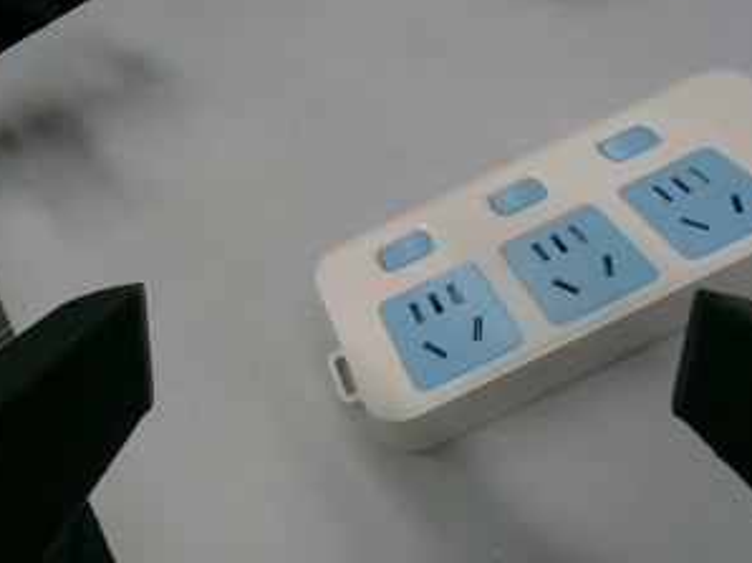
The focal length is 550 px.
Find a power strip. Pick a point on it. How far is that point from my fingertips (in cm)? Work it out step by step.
Where the fingertips would meet: pixel (398, 291), depth ≈ 11.2 cm
Power strip: pixel (505, 289), depth ≈ 16.4 cm
Forward = object depth − fingertip depth = 16.4 − 11.2 = 5.2 cm
Right of the fingertips ≈ 3.6 cm
Down from the fingertips ≈ 0.2 cm
Total distance = √(forward² + right² + down²) = √(5.2² + 3.6² + 0.2²) = 6.3 cm
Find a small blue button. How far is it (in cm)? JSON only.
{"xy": [637, 140], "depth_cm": 18.3}
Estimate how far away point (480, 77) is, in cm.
27.3
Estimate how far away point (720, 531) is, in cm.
13.7
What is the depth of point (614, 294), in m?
0.152
